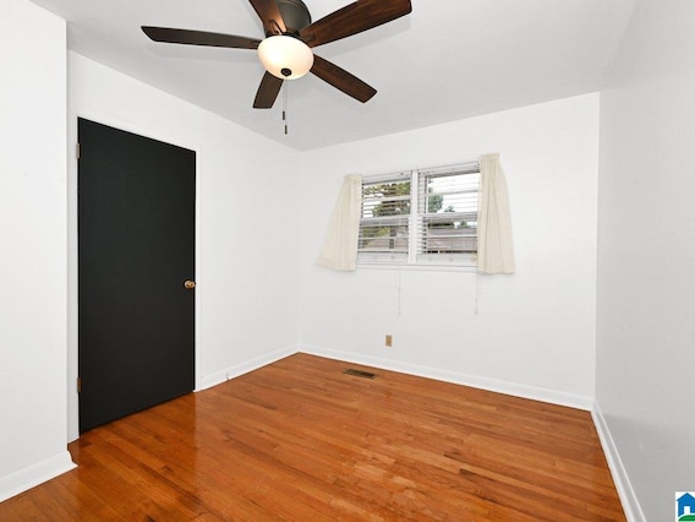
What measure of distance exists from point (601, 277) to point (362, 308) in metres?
2.29

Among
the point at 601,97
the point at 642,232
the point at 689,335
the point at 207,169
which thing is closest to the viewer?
the point at 689,335

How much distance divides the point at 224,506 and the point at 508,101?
137 inches

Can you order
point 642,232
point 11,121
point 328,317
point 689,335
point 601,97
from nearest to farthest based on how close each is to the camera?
point 689,335, point 642,232, point 11,121, point 601,97, point 328,317

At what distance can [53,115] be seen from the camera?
6.24 feet

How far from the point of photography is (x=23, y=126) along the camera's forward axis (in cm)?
181

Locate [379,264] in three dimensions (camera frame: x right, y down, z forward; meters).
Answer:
(0.39, 0.03, 3.58)

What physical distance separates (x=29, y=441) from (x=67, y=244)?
3.76 ft

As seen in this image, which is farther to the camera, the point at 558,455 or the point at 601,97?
the point at 601,97

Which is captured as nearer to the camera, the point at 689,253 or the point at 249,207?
the point at 689,253

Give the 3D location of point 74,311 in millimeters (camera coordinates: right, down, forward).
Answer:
(-1840, 342, 2195)

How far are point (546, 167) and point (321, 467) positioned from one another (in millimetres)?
2925

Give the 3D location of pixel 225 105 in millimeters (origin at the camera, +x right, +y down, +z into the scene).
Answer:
(-1112, -1428, 2922)

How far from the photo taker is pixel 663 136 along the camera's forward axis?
1.22 m

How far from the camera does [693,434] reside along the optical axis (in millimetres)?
946

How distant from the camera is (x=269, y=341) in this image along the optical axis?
3.73 m

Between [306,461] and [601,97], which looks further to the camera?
[601,97]

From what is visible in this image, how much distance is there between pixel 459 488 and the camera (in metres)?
1.68

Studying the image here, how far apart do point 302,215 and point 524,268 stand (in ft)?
8.87

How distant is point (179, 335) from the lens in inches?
112

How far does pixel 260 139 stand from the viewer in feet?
11.8

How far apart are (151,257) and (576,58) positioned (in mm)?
3497

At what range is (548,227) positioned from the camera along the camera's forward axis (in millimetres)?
2658
